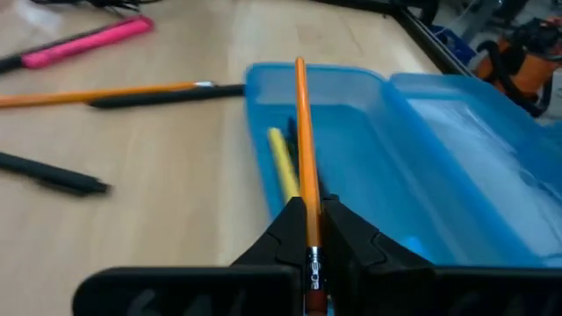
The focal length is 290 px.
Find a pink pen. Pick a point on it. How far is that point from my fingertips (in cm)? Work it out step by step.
Where the fingertips would meet: pixel (309, 208), depth: about 10.9 cm
Pink pen: pixel (135, 25), depth: about 30.9 cm
Ahead = object depth - fingertip depth = 30.9 - 10.9 = 20.0 cm
Right of the fingertips: about -17.0 cm
Down from the fingertips: about -16.5 cm
Distance = sqrt(ahead^2 + right^2 + down^2) = sqrt(20.0^2 + (-17.0)^2 + (-16.5)^2) = 31.0 cm
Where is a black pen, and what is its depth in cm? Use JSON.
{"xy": [68, 181], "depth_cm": 17.2}
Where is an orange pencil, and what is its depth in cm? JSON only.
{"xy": [33, 100], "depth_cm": 21.6}
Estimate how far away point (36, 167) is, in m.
0.175
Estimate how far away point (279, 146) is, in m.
0.228
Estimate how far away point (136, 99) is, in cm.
23.5
